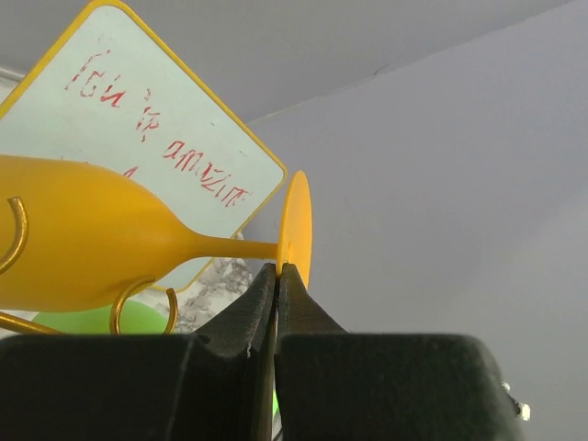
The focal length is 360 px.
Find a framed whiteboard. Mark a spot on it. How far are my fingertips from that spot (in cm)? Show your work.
Where the fingertips would meet: pixel (280, 270), depth ≈ 14.9 cm
Framed whiteboard: pixel (108, 100), depth ≈ 36.7 cm
Ahead = object depth - fingertip depth = 36.7 - 14.9 = 21.8 cm
Right of the fingertips ≈ -18.7 cm
Down from the fingertips ≈ -14.7 cm
Straight-line distance = √(ahead² + right² + down²) = √(21.8² + (-18.7)² + (-14.7)²) = 32.3 cm
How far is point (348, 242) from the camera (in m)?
0.82
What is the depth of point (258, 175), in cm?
55.5
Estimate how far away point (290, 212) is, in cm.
15.5
